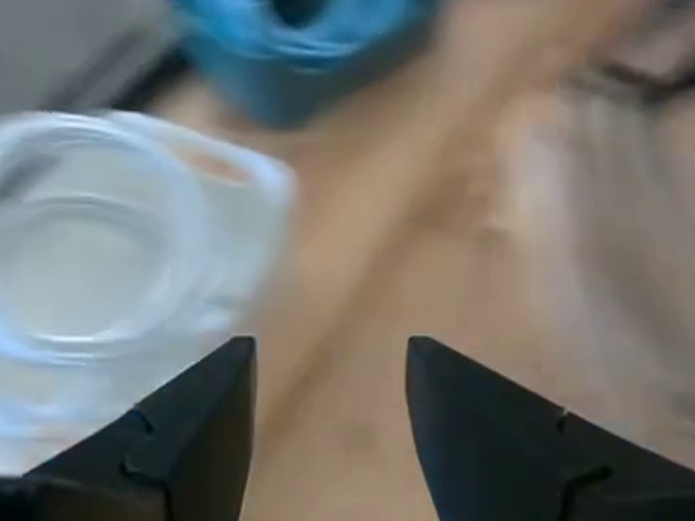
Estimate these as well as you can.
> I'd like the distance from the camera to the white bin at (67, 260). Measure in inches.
12.4
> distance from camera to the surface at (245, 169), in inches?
12.7
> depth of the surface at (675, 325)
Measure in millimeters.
344
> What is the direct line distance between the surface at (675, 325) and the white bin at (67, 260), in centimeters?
33.0
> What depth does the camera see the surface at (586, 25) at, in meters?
0.478
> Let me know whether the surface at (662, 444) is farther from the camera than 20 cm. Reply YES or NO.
YES
